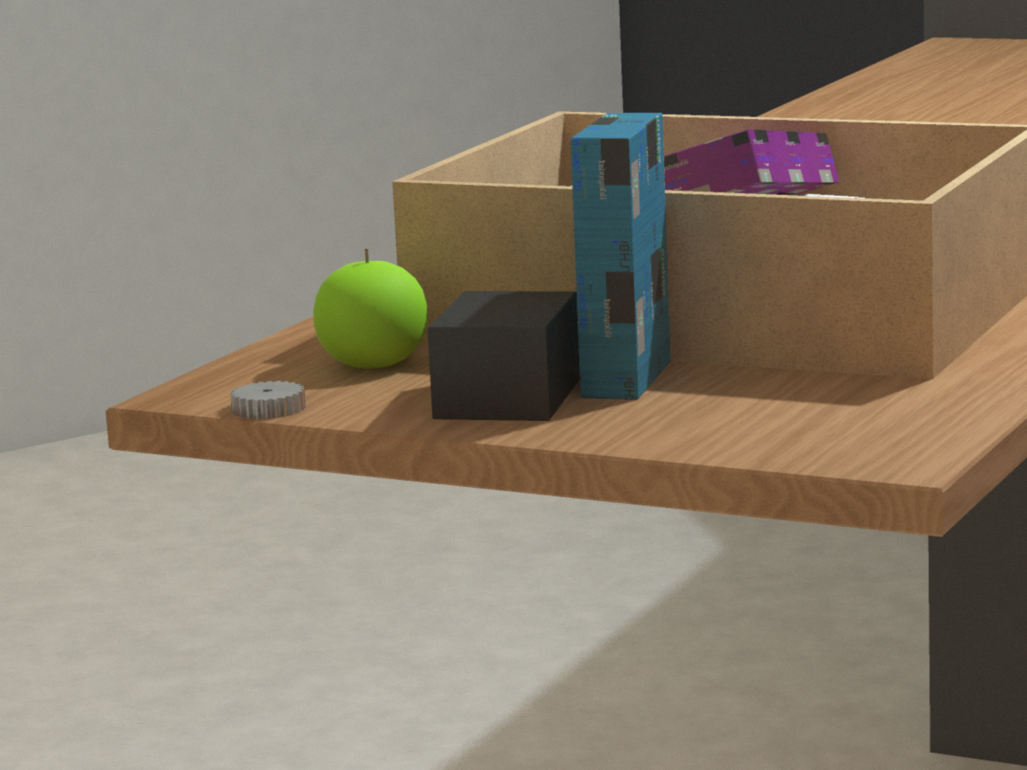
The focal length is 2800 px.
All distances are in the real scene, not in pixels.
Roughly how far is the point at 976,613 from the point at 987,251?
5.428 feet

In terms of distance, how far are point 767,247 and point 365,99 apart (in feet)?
12.094

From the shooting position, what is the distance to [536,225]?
1.975 m

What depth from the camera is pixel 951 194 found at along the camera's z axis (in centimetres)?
189.0

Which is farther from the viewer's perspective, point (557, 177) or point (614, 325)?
point (557, 177)

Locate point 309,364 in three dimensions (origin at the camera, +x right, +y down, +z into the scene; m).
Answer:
(-0.146, -0.015, 1.998)

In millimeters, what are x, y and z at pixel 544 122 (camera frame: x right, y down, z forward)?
(25, -209, 2231)

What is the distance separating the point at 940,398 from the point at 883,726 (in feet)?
6.480

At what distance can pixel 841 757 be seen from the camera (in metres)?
3.650

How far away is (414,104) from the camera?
18.364ft

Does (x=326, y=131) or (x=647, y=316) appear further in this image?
(x=326, y=131)

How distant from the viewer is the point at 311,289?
5.547 metres

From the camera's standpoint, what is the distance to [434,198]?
2.003 meters

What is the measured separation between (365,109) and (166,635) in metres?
1.619

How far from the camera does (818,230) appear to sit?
1.887m

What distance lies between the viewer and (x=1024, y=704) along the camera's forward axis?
140.72 inches

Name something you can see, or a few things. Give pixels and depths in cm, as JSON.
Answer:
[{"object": "gear", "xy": [268, 399], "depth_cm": 185.9}]

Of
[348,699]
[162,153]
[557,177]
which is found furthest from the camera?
[162,153]
